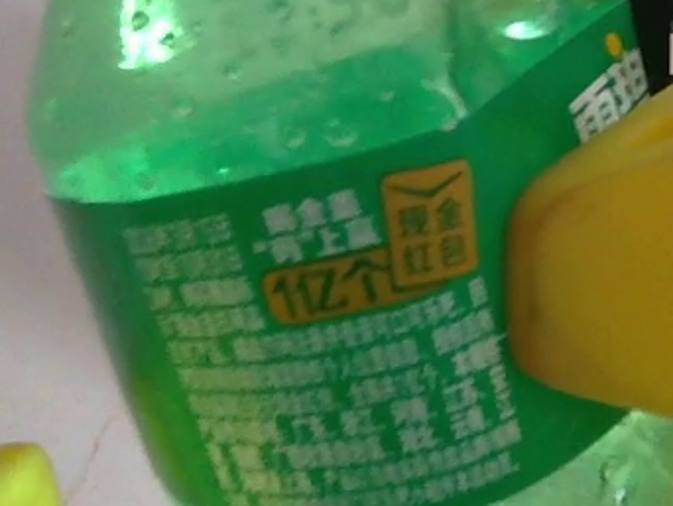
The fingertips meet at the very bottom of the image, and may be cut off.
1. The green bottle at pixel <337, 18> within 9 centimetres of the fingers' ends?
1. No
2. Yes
2.
